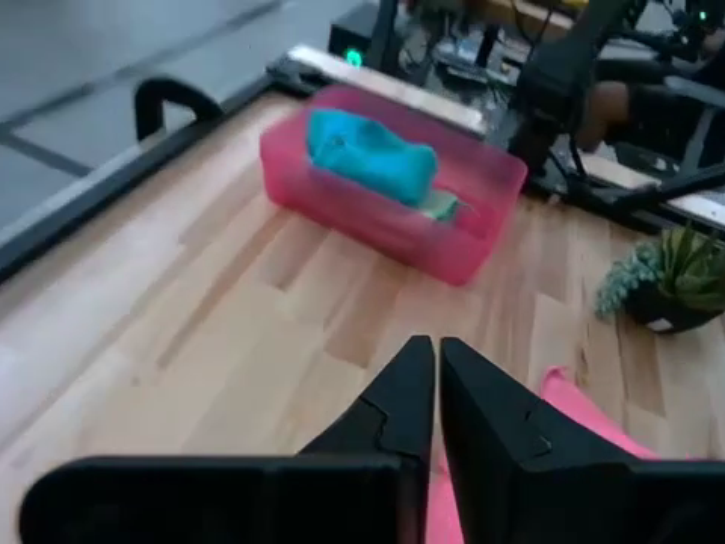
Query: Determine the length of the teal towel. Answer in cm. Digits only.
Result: 13.7
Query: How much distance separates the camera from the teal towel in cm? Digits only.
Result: 48.4
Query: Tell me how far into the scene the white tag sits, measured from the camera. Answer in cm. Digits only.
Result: 49.8
